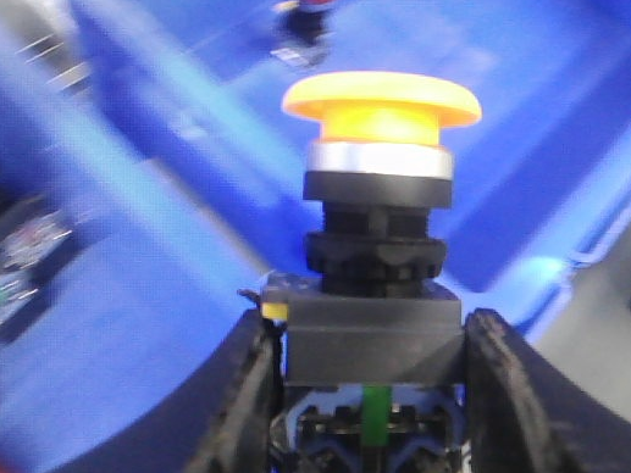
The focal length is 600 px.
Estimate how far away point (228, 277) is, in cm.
22.8
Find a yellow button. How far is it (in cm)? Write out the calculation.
Pixel: (359, 106)
Edge pixels: (283, 103), (481, 112)
Apparent size = √((481 − 283)² + (112 − 103)²) = 198 px
Physical size ≈ 3.8 cm
Depth = focal length × physical size / apparent size = 600 × 3.8 / 198 = 11.5 cm
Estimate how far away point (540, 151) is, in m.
0.489
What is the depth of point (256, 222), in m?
0.307
